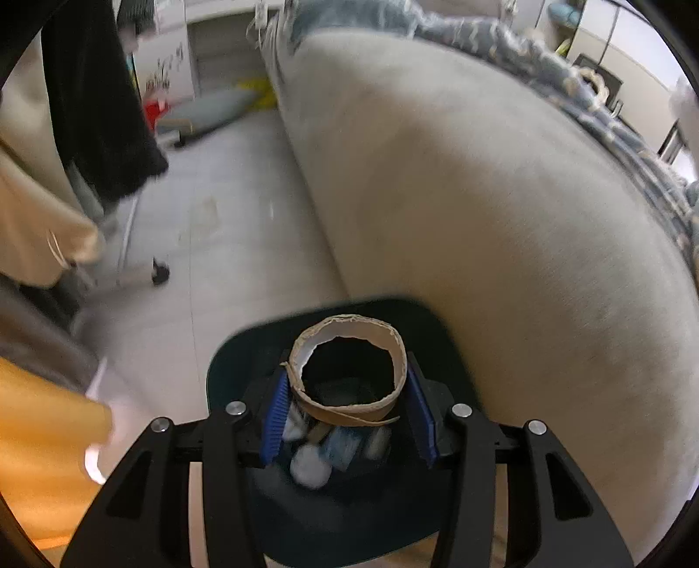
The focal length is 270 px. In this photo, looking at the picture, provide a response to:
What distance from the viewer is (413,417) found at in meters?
0.087

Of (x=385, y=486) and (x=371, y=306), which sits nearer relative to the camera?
(x=371, y=306)

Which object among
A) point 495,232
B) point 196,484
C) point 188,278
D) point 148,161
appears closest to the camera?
point 495,232

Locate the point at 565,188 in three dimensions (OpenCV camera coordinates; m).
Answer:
(0.161, -0.075, 0.139)

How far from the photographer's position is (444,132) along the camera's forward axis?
196 millimetres

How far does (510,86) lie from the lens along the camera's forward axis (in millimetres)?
326

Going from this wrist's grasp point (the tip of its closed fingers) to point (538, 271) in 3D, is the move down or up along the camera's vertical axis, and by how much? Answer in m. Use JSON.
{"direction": "up", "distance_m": 0.046}

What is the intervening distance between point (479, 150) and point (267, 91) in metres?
1.262

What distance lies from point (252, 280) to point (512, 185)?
1.700 feet

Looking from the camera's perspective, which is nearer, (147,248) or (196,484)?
(196,484)

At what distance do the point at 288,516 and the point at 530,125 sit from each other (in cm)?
62.1

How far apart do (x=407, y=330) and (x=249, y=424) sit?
203 mm

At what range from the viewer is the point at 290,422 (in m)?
0.377

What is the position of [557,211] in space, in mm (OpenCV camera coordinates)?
(140, -52, 133)

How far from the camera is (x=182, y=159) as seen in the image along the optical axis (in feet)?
2.500

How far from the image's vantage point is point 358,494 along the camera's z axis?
1.143 feet

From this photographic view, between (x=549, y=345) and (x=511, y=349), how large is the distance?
0.103 ft

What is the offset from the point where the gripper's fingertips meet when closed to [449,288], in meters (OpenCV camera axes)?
(0.084, -0.035, 0.080)

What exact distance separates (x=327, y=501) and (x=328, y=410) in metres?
0.382

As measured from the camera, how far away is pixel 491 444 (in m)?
0.055

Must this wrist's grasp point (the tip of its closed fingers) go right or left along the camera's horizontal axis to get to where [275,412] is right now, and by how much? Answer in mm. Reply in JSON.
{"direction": "left", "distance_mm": 23}

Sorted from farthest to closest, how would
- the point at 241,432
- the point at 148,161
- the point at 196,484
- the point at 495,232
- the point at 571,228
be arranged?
the point at 196,484, the point at 148,161, the point at 495,232, the point at 571,228, the point at 241,432

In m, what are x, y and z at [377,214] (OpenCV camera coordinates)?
(0.034, -0.087, 0.302)

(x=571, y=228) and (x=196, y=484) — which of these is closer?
(x=571, y=228)

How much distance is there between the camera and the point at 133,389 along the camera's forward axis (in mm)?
396

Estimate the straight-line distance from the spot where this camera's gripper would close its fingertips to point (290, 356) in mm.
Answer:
31

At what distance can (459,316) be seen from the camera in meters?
0.205
